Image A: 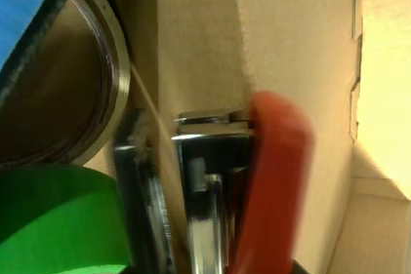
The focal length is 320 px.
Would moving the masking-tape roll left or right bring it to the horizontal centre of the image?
right
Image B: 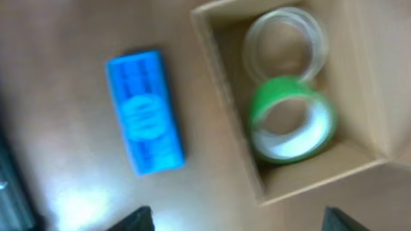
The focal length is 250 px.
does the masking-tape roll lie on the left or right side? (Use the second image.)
right
